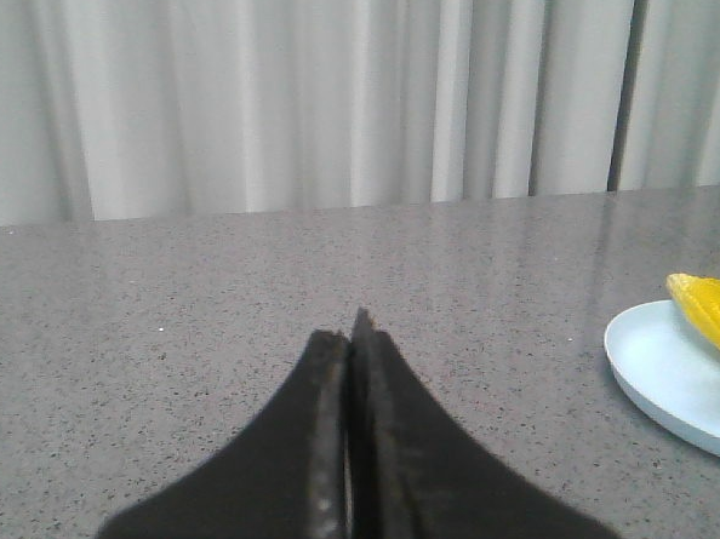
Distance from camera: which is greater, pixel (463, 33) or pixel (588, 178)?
pixel (588, 178)
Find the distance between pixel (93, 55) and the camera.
approx. 643 mm
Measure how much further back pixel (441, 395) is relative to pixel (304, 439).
approx. 322 mm
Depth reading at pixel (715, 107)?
approx. 784 mm
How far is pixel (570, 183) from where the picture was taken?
approx. 813 mm
